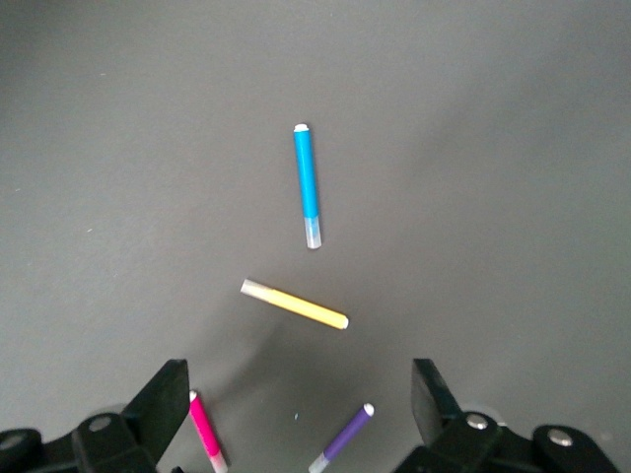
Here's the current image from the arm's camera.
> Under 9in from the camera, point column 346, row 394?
no
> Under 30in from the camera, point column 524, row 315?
yes
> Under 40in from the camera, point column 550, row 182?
yes
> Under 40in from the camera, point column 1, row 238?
yes
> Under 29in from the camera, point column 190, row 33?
yes
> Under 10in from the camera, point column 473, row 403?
no
